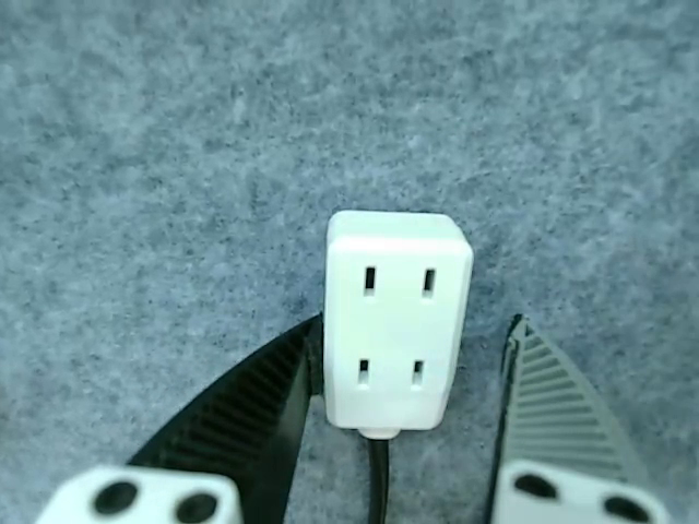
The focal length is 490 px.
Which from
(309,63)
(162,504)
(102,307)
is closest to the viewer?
(162,504)

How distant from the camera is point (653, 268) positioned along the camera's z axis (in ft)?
0.394

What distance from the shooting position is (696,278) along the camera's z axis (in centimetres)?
12.1

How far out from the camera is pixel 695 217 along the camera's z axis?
0.116 metres

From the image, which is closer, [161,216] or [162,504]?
[162,504]

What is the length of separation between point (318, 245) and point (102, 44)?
64mm

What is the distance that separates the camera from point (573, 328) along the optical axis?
0.414 feet

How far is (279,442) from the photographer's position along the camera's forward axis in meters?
0.093

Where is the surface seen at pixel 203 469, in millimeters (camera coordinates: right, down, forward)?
(-23, 33, 79)

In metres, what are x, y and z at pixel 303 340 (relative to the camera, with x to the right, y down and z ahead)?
(-0.011, 0.018, 0.116)

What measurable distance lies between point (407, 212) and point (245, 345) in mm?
55

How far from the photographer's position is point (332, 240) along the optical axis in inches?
3.97

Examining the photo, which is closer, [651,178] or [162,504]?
[162,504]

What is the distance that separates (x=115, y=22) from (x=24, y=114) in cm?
3.0

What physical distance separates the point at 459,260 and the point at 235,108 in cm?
5.9

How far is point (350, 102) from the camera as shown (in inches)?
4.29

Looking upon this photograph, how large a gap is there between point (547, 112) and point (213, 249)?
84mm

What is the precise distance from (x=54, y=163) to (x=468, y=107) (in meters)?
0.096

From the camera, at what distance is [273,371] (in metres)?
0.105

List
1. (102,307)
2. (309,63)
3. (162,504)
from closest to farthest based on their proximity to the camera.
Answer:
(162,504) < (309,63) < (102,307)

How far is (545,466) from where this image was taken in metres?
0.078

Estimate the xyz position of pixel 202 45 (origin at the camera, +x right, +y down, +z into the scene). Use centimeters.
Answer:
(-3.1, -4.6, 10.6)
